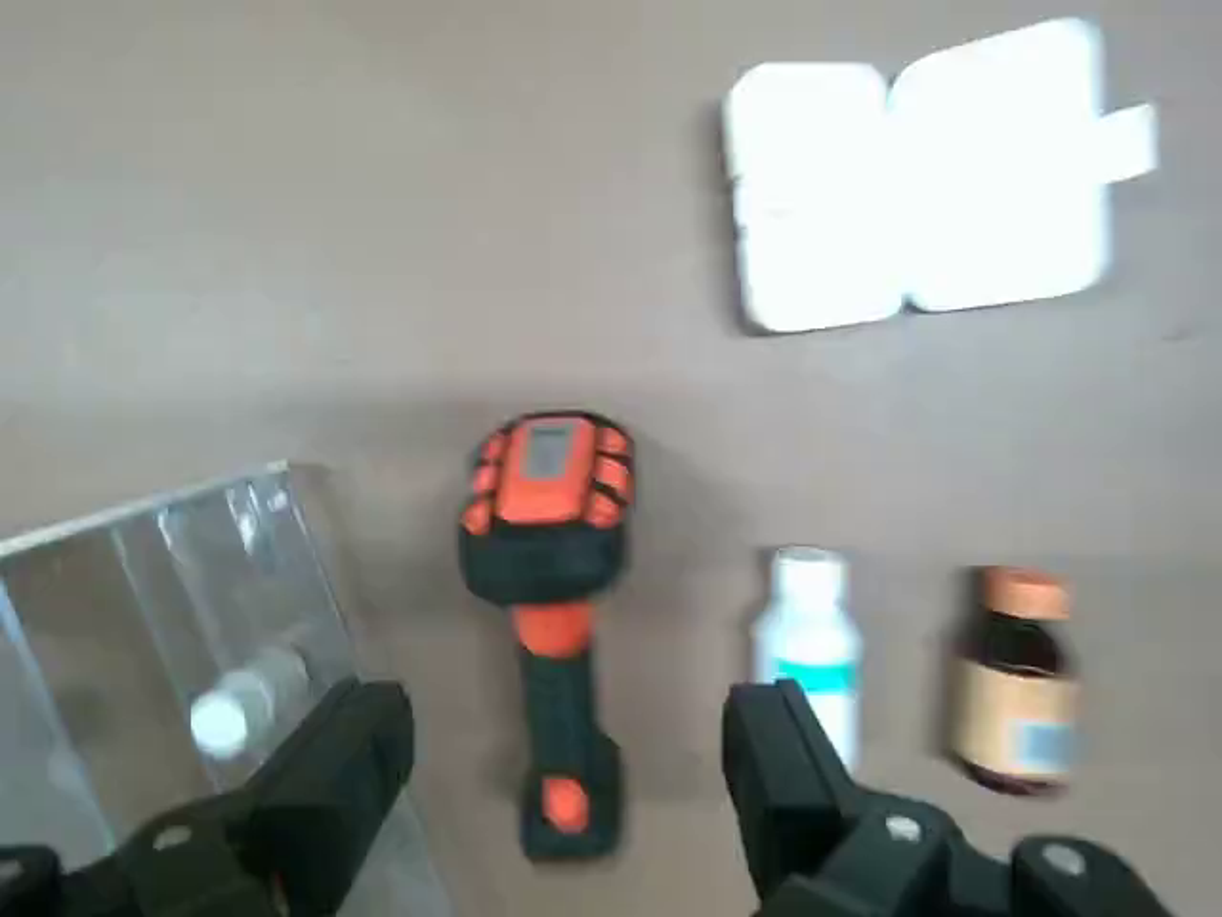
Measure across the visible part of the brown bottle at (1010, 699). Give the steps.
Real span ≈ 10.1 cm
Edges: (1003, 791), (1021, 570)
Span in pixels = √((1021 - 1003)² + (791 - 570)²) = 222 px
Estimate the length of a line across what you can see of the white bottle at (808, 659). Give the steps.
Real span ≈ 4.9 cm
Edges: (753, 659), (862, 659)
Span in pixels = 862 - 753 = 109 px
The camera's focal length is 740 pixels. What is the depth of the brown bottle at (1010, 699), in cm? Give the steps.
Depth = focal length × real span / span in pixels = 740 × 10.1 / 222 = 33.7 cm
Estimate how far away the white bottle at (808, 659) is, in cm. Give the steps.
Depth = focal length × real span / span in pixels = 740 × 4.9 / 109 = 33.3 cm
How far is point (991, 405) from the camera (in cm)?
34.9
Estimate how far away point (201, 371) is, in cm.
36.7
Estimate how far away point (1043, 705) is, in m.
0.328
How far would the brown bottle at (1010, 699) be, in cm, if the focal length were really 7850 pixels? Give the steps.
Depth = focal length × real span / span in pixels = 7850 × 10.1 / 222 = 357.1 cm
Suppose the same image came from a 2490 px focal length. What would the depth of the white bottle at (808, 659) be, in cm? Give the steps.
Depth = focal length × real span / span in pixels = 2490 × 4.9 / 109 = 111.9 cm
